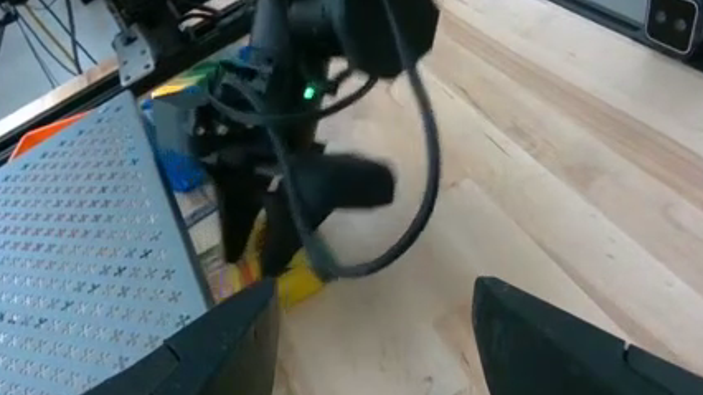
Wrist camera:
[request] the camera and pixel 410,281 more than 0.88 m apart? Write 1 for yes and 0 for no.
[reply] 0
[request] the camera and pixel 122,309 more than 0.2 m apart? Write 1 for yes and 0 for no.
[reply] 1
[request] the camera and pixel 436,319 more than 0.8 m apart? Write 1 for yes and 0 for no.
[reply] 0
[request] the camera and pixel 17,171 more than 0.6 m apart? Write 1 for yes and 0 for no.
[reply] 0
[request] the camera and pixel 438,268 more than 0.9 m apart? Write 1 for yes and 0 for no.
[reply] 0
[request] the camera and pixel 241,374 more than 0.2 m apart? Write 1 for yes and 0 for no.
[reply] 0
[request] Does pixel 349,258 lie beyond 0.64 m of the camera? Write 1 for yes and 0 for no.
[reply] 0
